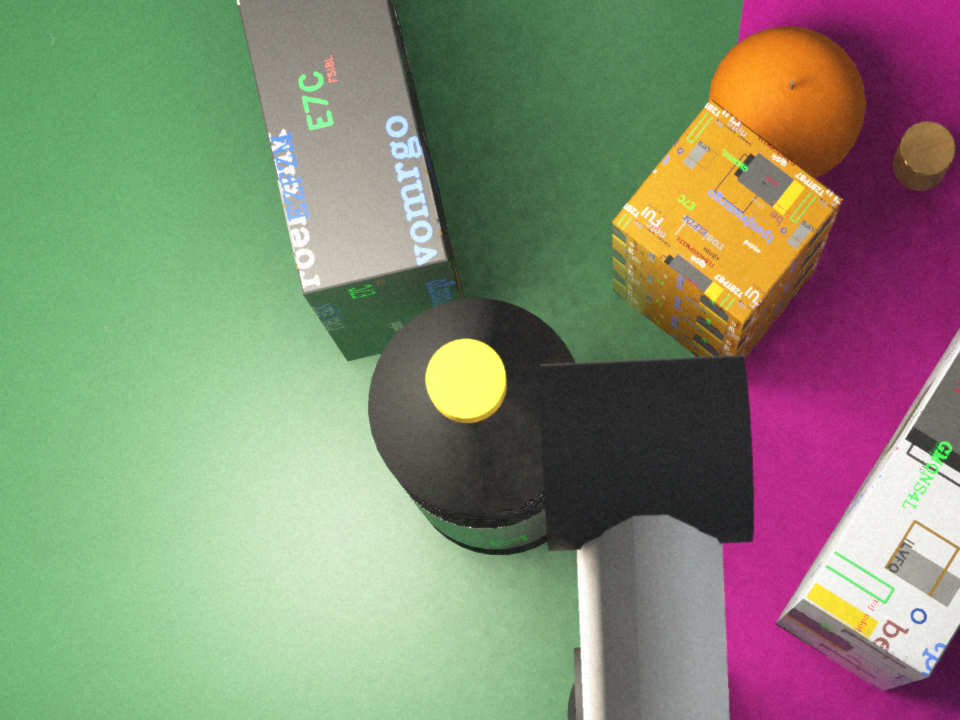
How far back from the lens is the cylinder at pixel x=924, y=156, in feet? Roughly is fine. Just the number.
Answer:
4
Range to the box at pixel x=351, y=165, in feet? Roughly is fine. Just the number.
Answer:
4
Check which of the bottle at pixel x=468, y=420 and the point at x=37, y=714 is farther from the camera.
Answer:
point at x=37, y=714
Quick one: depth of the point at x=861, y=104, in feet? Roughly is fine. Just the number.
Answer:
4
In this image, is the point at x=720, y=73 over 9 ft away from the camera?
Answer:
No
